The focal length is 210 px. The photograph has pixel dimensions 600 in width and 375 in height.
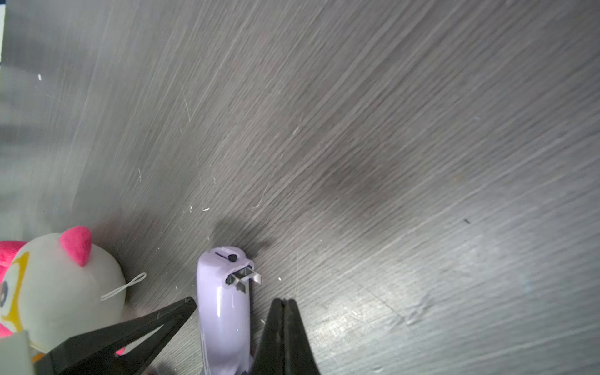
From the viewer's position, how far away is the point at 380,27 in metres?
0.10

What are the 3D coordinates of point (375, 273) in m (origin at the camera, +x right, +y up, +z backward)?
(0.052, -0.047, -0.125)

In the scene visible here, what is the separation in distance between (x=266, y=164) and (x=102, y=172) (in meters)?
0.23

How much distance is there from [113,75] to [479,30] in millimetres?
283

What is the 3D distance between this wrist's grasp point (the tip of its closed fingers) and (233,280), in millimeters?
52

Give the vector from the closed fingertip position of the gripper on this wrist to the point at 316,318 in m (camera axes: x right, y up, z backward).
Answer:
(0.019, -0.035, -0.053)

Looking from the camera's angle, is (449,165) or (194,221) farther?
(194,221)

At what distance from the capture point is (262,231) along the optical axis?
6.18 inches

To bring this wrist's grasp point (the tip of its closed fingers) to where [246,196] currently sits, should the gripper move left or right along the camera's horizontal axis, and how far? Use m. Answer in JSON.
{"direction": "left", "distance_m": 0.033}

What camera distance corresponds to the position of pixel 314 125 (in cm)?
12.7

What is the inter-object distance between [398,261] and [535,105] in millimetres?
86

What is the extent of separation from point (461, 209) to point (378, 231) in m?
0.04

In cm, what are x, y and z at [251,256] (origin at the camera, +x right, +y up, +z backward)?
(-2.9, -4.9, -16.6)

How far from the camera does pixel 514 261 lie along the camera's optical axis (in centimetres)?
9.6

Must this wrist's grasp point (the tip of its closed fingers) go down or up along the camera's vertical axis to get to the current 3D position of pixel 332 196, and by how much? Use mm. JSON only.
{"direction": "up", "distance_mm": 46}

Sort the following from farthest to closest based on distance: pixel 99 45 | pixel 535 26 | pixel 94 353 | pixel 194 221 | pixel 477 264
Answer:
1. pixel 99 45
2. pixel 194 221
3. pixel 94 353
4. pixel 477 264
5. pixel 535 26

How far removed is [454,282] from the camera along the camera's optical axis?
108 mm

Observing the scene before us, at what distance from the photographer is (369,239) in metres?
0.12

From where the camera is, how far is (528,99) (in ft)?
0.28

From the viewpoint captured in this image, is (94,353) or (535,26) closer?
(535,26)

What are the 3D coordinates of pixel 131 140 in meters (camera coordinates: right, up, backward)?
(-0.158, 0.046, -0.211)

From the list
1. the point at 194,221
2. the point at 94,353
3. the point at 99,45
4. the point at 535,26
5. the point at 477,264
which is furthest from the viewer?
the point at 99,45

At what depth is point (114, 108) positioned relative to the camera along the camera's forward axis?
215 millimetres

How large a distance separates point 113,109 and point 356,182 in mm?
251

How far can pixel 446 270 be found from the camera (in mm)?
109

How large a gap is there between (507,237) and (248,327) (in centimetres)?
15.7

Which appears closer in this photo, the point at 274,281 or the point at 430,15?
the point at 430,15
